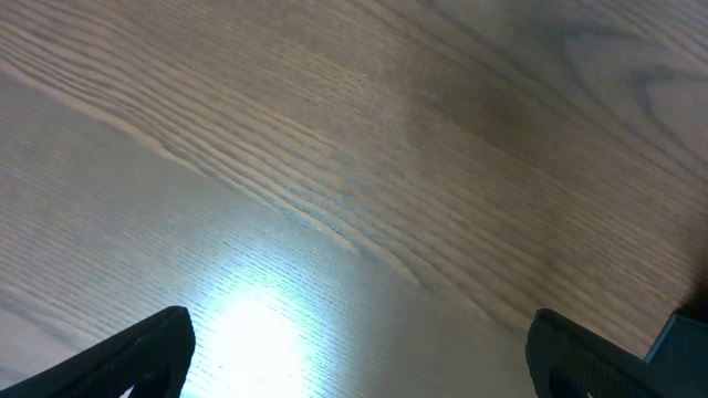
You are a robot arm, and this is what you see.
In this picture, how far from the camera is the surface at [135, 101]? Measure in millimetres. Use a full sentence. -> The estimated depth of the surface at [135, 101] from the camera is 321 mm.
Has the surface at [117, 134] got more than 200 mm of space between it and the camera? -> yes
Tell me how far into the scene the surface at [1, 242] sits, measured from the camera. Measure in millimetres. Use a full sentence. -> Along the camera's viewing axis, the surface at [1, 242] is 324 mm out.
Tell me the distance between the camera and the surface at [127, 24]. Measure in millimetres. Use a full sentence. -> The distance from the camera to the surface at [127, 24] is 321 mm.
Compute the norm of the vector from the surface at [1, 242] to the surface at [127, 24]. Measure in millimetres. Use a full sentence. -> Measured in 3D, the distance from the surface at [1, 242] to the surface at [127, 24] is 229 mm.
